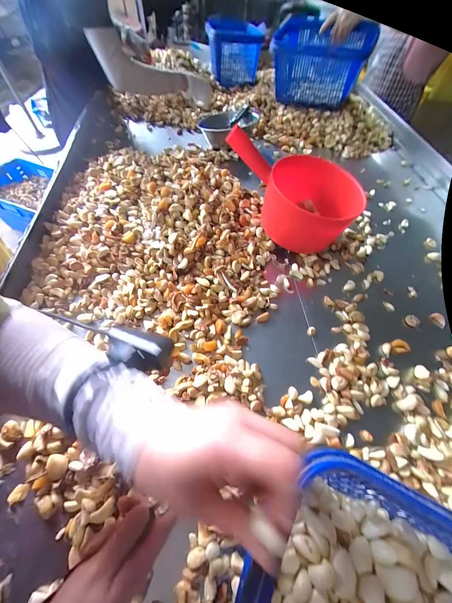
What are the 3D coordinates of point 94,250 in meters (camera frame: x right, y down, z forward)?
(-0.292, -0.112, 0.493)

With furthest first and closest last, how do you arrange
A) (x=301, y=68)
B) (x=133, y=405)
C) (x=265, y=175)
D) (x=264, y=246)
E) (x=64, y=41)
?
(x=301, y=68) → (x=64, y=41) → (x=264, y=246) → (x=265, y=175) → (x=133, y=405)

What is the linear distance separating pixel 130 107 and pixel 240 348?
104.7 centimetres

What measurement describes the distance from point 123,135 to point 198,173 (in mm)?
477

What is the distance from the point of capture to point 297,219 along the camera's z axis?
45.1 cm

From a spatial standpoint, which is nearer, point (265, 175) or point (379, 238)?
point (265, 175)

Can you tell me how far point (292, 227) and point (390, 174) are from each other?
2.050ft

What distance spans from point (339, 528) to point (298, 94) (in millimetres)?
1185

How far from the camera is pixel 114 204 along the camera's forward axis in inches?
21.06

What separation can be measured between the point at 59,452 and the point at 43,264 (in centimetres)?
36.5

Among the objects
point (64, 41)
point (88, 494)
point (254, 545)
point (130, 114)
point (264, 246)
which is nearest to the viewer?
point (254, 545)

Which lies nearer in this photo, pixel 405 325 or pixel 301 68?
pixel 405 325

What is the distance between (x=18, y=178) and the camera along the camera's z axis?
1.513m

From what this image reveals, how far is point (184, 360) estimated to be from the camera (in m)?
0.409

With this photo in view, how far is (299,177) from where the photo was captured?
542 mm

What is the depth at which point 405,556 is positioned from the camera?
0.670ft

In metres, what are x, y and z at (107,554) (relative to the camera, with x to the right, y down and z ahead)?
(-0.107, 0.227, 0.200)

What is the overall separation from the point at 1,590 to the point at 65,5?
46.29 inches

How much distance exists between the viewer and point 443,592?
0.699 ft

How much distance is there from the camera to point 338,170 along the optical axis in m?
0.500

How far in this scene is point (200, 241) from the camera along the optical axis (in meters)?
0.511

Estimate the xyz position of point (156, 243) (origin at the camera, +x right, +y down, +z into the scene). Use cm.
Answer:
(-15.6, -12.9, 50.1)

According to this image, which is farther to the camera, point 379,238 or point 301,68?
point 301,68
